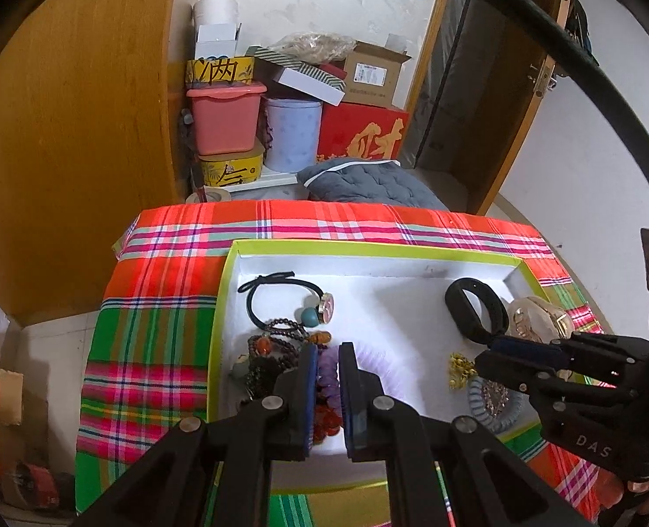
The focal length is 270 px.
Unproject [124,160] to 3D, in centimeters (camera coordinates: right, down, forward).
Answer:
(-39.3, -21.1, 39.3)

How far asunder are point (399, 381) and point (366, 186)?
67.1 centimetres

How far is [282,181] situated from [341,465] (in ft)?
2.75

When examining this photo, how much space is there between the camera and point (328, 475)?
10.8cm

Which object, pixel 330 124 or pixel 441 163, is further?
pixel 441 163

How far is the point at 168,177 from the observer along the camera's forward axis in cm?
47.5

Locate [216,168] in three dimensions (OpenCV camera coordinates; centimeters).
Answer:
(-31.4, -27.9, 70.3)

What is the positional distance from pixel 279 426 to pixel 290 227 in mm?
192

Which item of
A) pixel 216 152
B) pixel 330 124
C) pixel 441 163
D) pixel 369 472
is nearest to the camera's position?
pixel 369 472

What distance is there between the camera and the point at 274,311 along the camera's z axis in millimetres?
176

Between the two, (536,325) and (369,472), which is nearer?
(369,472)

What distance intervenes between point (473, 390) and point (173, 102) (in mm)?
663

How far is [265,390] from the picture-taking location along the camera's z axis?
0.367 feet

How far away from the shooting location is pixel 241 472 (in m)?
0.05

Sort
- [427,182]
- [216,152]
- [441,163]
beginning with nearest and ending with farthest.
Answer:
1. [216,152]
2. [427,182]
3. [441,163]

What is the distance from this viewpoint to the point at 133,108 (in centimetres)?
33.3

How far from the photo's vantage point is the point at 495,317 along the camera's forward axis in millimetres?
190

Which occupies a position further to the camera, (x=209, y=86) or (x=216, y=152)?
(x=216, y=152)

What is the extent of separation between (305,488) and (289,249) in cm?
14.9

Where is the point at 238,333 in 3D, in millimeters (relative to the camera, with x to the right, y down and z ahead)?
(-54, 43, 158)

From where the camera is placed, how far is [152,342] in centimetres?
14.5

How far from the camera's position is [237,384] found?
0.422 ft

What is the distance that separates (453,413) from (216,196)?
74.9cm
